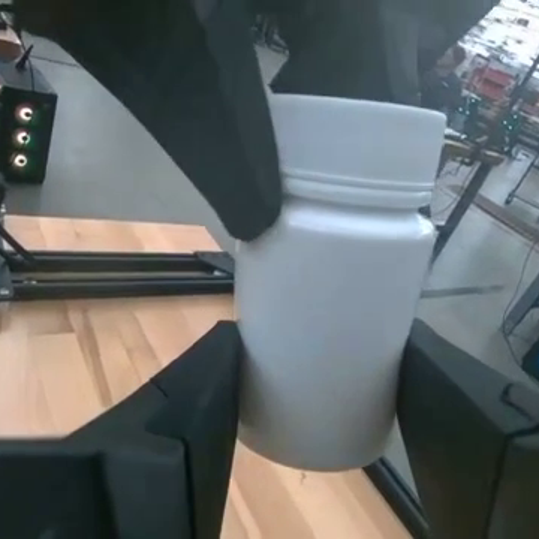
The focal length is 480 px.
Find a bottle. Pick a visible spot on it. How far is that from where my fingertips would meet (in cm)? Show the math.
Where the fingertips would meet: at (309, 348), depth ≈ 10.9 cm
Bottle: at (333, 268), depth ≈ 8.7 cm
Ahead = object depth - fingertip depth = 8.7 - 10.9 = -2.2 cm
Right of the fingertips ≈ 0.2 cm
Down from the fingertips ≈ -1.8 cm
Distance = √(ahead² + right² + down²) = √((-2.2)² + 0.2² + (-1.8)²) = 2.8 cm
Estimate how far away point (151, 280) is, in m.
0.648
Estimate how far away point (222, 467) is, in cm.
8.3
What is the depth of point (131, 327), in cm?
57.8
